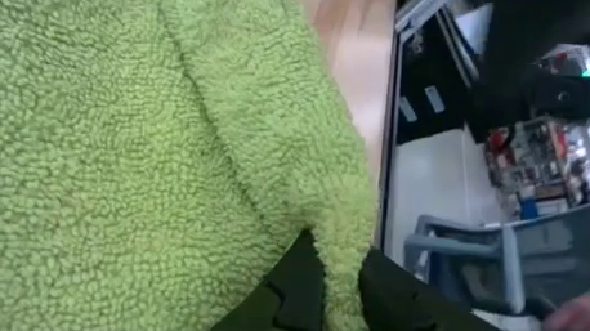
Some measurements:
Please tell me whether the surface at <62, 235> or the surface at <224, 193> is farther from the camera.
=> I think the surface at <224, 193>.
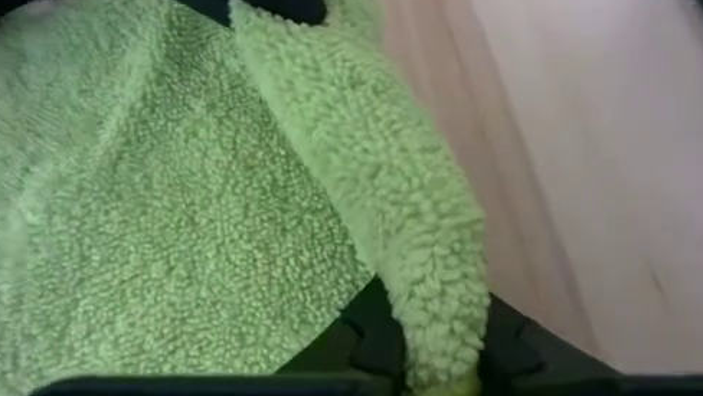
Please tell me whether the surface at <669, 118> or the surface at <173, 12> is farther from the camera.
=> I think the surface at <173, 12>.
